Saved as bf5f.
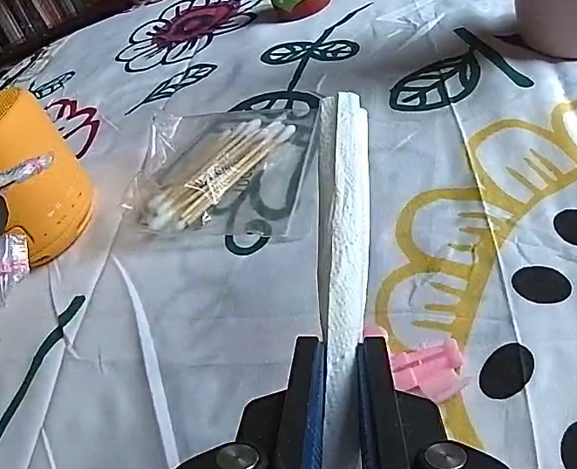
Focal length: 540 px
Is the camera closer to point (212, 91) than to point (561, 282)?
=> No.
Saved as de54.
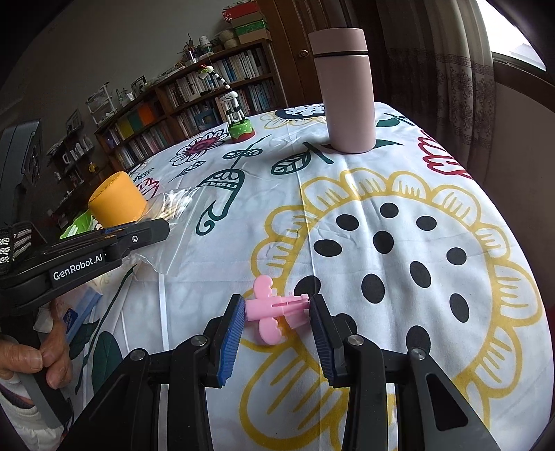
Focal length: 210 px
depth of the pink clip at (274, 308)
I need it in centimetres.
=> 12.4 cm.
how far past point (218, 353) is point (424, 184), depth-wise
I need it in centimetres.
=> 9.9 cm.
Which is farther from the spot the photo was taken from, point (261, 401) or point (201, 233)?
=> Point (201, 233).
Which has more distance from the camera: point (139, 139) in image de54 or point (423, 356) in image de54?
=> Point (139, 139) in image de54.
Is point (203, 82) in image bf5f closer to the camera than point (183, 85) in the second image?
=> Yes.
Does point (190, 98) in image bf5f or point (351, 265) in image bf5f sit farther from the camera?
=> Point (190, 98) in image bf5f.
